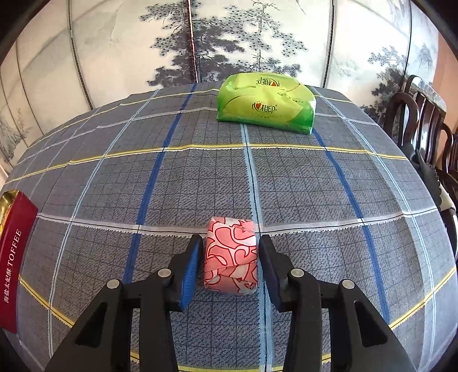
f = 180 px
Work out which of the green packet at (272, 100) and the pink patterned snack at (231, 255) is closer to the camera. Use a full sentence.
Of the two, the green packet at (272, 100) and the pink patterned snack at (231, 255), the one nearest the camera is the pink patterned snack.
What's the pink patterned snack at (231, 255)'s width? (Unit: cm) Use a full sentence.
The pink patterned snack at (231, 255) is approximately 3.1 centimetres in width.
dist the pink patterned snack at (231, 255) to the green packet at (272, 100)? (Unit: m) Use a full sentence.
The distance separating the pink patterned snack at (231, 255) and the green packet at (272, 100) is roughly 0.195 metres.
